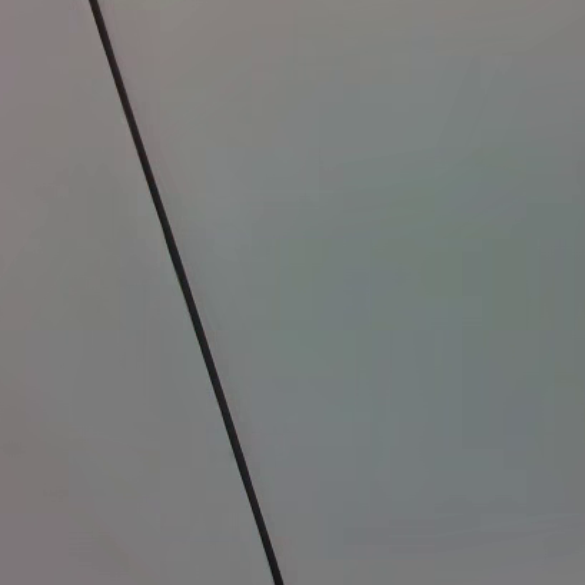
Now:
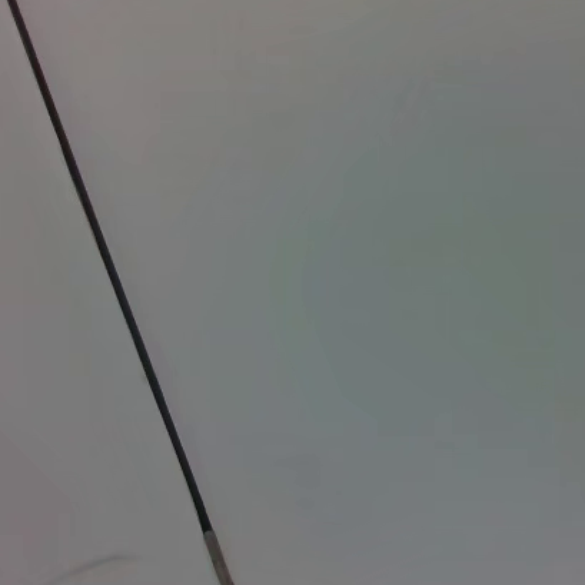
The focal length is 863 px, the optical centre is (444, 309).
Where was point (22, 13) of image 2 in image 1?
[132, 108]
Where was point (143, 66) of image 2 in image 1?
[242, 157]
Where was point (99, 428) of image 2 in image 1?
[187, 502]
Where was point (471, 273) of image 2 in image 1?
[548, 357]
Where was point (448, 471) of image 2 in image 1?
[523, 556]
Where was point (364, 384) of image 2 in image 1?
[440, 465]
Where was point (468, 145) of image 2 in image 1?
[546, 231]
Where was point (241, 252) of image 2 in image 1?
[326, 334]
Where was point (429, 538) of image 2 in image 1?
out of view
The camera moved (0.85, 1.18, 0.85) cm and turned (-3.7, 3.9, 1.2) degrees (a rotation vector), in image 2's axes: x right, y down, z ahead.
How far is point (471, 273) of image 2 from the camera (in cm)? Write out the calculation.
In image 1: (548, 357)
Lens distortion: small
Without the rotation = (548, 357) rotated by (3.7, -3.9, -1.2) degrees = (489, 300)
Disparity in y = 300 - 273 = 27 px
Pixels from centre = 300 - 309 = -9 px
Depth = (focal length × move down - pixels from centre × move ahead) / disparity = (863 × 1.18 - (-9) × 0.85) / 27 = (1018.34 - (-7.65)) / 27 = 1025.99 / 27 = 38.0 cm
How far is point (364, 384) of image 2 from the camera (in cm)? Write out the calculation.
In image 1: (440, 465)
Lens distortion: small
Without the rotation = (440, 465) rotated by (3.7, -3.9, -1.2) degrees = (384, 409)
Disparity in y = 409 - 384 = 25 px
Pixels from centre = 409 - 309 = 100 px
Depth = (focal length × move down - pixels from centre × move ahead) / disparity = (863 × 1.18 - 100 × 0.85) / 25 = (1018.34 - 85) / 25 = 933.34 / 25 = 37.3 cm
